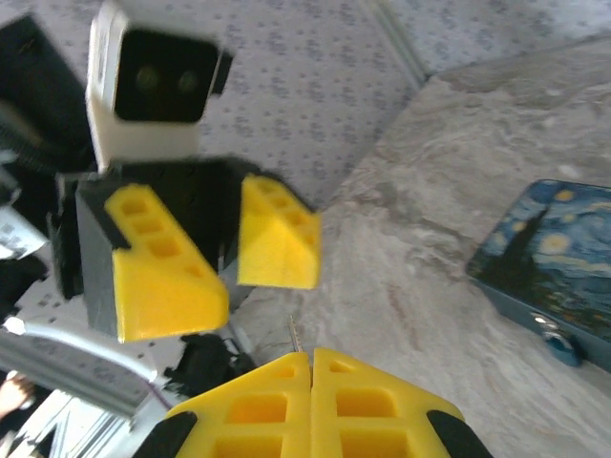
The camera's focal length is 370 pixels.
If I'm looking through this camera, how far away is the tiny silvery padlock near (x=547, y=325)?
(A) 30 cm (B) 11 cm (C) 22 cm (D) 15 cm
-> (A)
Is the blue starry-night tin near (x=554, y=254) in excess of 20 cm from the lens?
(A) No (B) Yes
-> (B)
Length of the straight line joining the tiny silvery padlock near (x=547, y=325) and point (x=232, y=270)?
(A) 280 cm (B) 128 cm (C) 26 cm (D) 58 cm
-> (C)
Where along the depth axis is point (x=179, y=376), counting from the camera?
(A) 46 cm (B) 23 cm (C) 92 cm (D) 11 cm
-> (A)
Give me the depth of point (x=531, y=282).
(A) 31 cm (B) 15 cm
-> (A)
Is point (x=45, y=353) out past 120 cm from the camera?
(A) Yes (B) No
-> (B)
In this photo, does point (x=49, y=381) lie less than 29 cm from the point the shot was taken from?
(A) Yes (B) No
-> (B)
